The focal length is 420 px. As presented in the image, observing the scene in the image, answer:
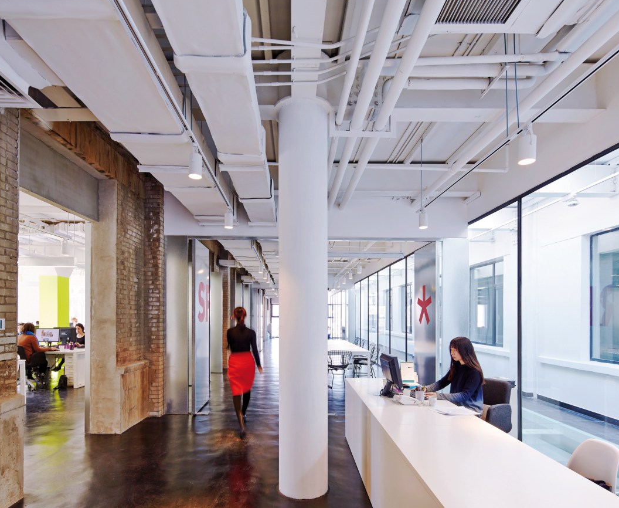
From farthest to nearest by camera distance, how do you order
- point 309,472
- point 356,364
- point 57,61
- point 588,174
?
1. point 356,364
2. point 588,174
3. point 309,472
4. point 57,61

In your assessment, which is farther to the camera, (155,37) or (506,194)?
(506,194)

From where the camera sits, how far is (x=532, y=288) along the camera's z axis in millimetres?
5468

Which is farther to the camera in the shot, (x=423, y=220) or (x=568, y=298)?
(x=423, y=220)

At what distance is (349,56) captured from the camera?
3653mm

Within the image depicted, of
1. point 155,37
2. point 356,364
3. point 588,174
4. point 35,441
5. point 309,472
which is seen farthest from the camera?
point 356,364

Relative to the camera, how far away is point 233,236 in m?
7.07

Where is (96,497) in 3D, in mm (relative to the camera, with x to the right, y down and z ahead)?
(-1963, 2239, 3715)

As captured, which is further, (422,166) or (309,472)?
(422,166)

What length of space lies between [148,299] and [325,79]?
477cm

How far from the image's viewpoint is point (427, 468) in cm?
227

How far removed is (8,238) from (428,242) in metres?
6.29

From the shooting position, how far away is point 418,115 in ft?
13.7

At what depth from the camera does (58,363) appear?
375 inches

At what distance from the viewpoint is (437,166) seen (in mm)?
5668

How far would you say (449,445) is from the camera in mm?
2700

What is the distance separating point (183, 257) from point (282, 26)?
178 inches

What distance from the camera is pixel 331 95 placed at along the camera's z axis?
406cm

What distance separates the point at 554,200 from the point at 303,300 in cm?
333

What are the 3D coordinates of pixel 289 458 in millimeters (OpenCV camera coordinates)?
(-185, 1866, 3752)

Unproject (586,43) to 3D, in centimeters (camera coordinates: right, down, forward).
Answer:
(181, -137, 287)

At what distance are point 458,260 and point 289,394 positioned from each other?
4539mm

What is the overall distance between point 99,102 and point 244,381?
13.2 feet
